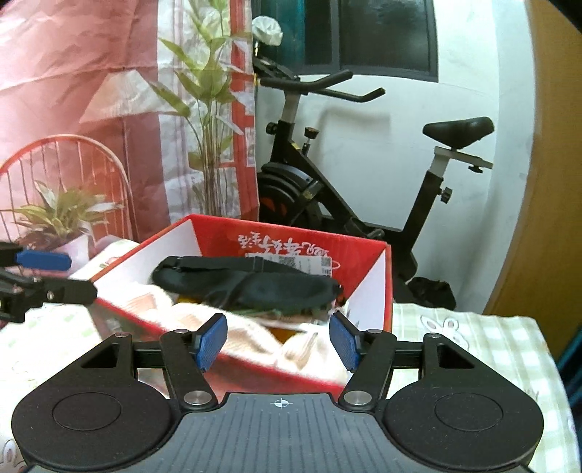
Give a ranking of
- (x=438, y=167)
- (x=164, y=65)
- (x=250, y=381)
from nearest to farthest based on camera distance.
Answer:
(x=250, y=381) → (x=164, y=65) → (x=438, y=167)

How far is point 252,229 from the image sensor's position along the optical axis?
387 mm

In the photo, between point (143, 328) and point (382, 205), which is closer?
point (143, 328)

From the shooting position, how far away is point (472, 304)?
794 millimetres

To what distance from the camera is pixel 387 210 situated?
114.8cm

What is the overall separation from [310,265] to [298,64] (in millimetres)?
1347

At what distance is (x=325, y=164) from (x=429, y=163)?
1.595 feet

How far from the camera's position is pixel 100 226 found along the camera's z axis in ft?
1.87

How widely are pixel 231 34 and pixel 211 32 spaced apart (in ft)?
0.27

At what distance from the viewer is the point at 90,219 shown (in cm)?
53.7

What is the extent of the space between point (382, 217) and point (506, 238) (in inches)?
25.29

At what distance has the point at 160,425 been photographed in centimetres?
4.3

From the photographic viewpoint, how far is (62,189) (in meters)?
0.45

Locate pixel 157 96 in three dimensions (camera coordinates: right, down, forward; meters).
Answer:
(-0.320, -0.414, 0.579)

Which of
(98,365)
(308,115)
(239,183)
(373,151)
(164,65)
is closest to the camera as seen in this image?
(98,365)

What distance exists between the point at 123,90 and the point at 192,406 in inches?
28.05

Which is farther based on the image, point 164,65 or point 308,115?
point 308,115

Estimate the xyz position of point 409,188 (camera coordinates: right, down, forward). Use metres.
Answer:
(0.562, -0.283, 1.052)

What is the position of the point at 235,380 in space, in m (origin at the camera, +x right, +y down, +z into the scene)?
(-0.032, 0.094, 0.184)

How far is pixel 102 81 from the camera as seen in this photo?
43.4cm

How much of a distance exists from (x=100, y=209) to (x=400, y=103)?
3.732ft

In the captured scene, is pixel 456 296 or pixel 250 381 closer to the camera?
pixel 250 381

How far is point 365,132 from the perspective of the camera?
106.4 cm
